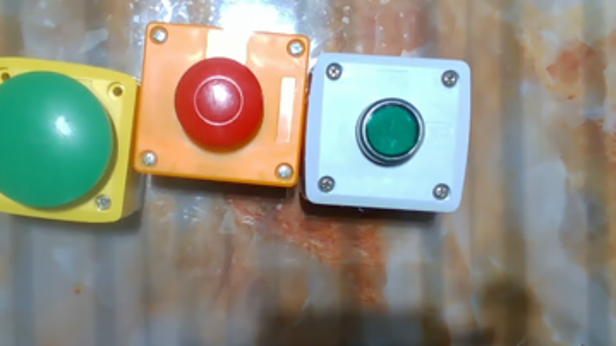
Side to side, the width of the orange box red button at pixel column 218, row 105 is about 0.08 meters.
